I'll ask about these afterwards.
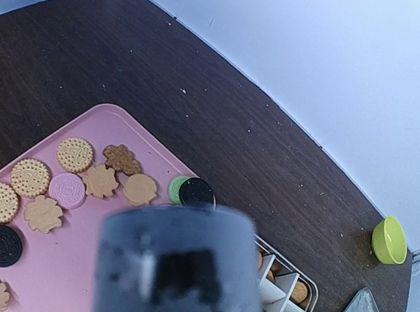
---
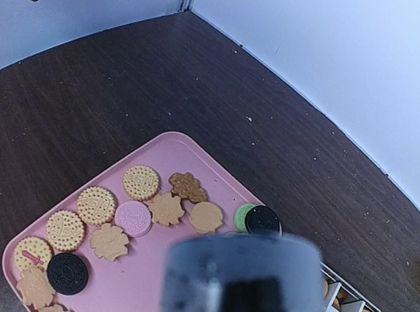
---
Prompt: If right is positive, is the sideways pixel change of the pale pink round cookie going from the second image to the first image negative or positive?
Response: Negative

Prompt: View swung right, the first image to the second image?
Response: No

